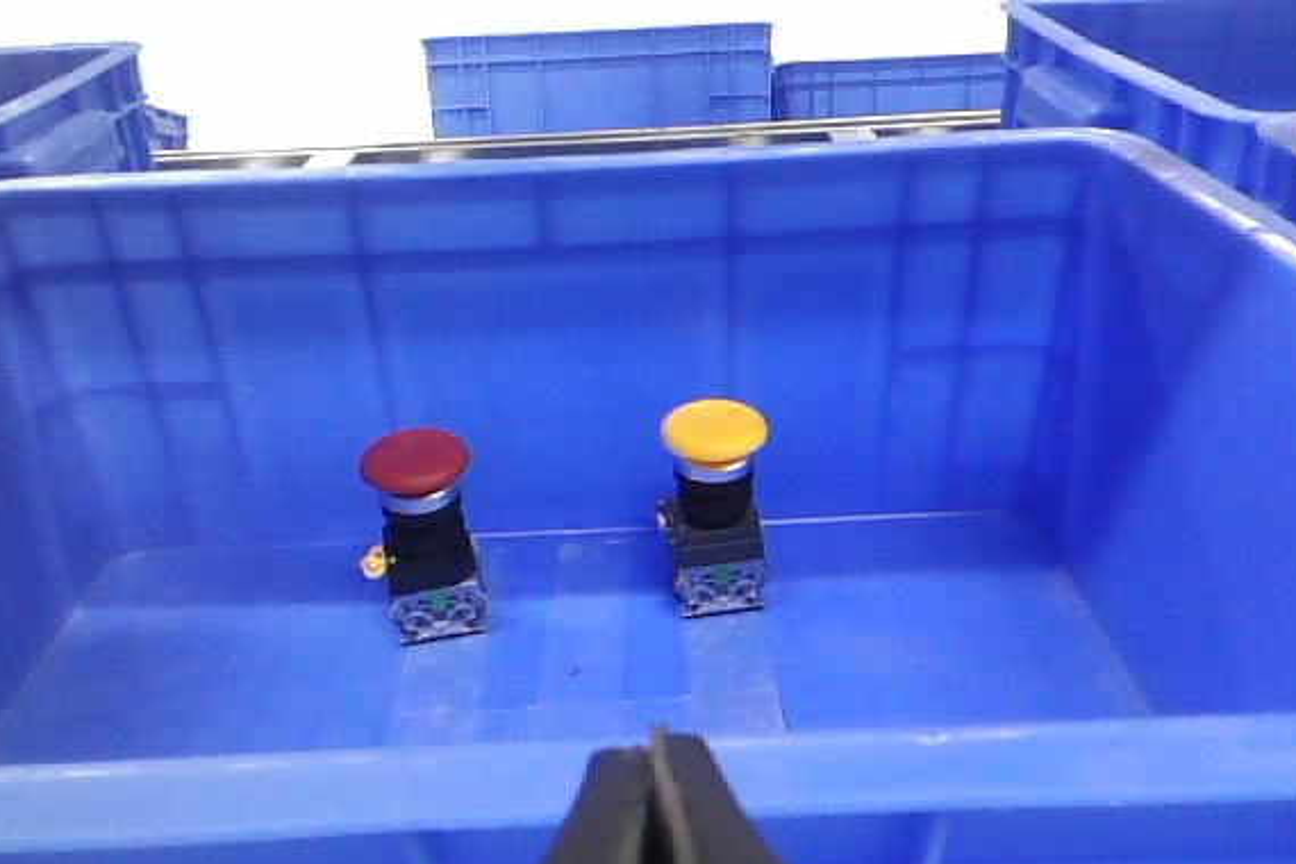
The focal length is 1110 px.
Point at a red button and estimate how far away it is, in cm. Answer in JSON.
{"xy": [412, 462], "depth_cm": 38.2}
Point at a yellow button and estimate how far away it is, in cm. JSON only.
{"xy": [715, 430], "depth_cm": 38.8}
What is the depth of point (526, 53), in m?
1.110
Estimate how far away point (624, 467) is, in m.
0.452
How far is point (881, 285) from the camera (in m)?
0.414
